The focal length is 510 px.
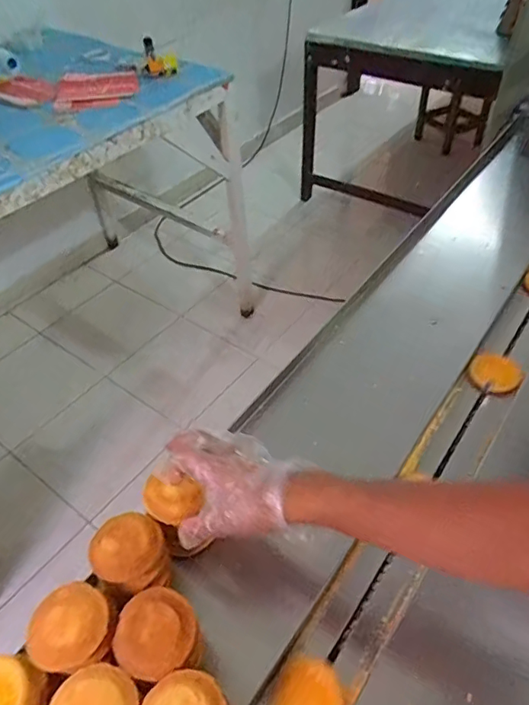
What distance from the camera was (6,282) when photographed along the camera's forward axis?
6.490 feet

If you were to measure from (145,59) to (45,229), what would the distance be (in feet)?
3.107

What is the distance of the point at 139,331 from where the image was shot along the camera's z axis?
2010 millimetres

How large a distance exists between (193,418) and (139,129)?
89.4cm

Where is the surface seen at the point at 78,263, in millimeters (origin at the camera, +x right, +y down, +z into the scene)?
(-790, -380, 2158)

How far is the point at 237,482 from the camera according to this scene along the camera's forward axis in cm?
47.6

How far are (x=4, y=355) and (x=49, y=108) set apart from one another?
99.6 cm

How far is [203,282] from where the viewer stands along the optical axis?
2.072 meters

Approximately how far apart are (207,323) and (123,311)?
14.98 inches

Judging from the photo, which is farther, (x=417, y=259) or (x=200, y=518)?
(x=417, y=259)

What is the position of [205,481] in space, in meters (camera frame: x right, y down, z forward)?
(-0.057, 0.124, 0.490)

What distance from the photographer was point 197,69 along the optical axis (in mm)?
1301

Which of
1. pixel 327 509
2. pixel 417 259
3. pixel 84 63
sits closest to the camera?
pixel 327 509

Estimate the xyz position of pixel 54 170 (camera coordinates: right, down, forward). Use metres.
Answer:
(-0.436, -0.378, 1.058)

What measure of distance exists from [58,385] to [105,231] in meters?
0.737

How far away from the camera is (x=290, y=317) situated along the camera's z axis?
2027mm

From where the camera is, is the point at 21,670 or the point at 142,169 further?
the point at 142,169

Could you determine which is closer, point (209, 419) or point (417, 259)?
point (417, 259)

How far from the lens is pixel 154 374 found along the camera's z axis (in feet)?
5.811

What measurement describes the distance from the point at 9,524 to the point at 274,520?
1.251 metres

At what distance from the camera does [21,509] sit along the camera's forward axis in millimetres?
1452

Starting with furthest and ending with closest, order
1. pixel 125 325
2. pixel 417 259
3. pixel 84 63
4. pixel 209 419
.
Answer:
pixel 125 325, pixel 209 419, pixel 84 63, pixel 417 259

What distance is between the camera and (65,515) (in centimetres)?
147.6
